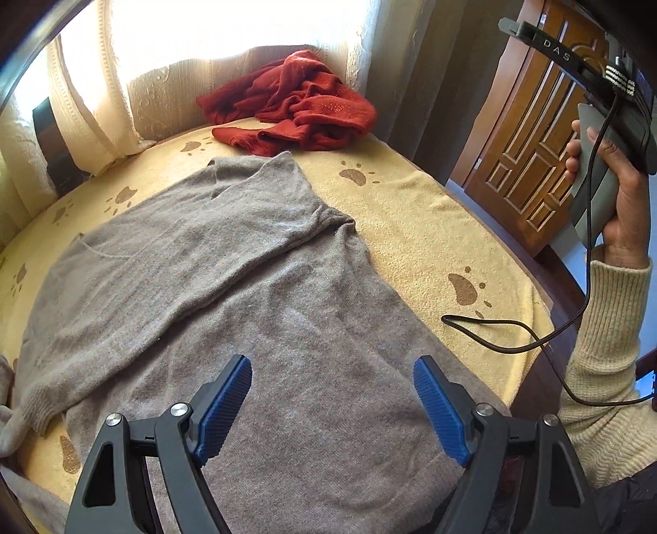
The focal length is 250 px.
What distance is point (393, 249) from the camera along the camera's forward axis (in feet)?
0.903

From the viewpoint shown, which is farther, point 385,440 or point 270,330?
point 270,330

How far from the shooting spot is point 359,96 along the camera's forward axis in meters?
0.373

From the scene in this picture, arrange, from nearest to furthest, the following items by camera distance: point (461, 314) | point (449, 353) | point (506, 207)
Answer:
point (449, 353) → point (461, 314) → point (506, 207)

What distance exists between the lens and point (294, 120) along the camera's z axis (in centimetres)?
36.6

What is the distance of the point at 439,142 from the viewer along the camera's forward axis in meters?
0.753

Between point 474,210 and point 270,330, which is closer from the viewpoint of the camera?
point 270,330

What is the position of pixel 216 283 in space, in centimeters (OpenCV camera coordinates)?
(-10.2, -0.6, 20.6)

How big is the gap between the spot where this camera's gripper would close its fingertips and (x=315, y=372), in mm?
68

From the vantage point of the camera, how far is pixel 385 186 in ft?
1.109

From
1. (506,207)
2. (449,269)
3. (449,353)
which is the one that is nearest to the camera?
(449,353)

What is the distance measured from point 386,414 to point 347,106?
1.407ft

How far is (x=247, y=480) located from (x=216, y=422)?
0.375 ft

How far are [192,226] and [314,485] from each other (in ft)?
0.877

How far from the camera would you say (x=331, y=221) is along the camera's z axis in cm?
25.8

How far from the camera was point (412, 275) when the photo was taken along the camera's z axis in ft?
0.853

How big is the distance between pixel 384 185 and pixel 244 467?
0.371 metres

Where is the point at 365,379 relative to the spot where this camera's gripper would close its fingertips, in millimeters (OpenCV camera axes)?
(27, 37, 62)

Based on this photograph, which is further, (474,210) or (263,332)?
(474,210)

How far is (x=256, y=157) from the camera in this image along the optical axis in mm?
304

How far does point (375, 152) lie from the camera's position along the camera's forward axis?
38.9cm

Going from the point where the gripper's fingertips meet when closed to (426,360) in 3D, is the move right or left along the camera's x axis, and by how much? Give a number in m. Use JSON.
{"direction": "right", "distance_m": 0.045}

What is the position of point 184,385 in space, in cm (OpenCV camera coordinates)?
(-11.7, 7.6, 16.6)

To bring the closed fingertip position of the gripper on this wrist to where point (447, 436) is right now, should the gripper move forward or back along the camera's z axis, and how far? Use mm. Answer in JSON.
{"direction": "back", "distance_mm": 57}

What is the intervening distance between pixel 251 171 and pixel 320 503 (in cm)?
36.8

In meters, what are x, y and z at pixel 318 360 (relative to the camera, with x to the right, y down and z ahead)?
(-0.011, 0.057, 0.196)

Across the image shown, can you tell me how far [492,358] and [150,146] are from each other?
0.654m
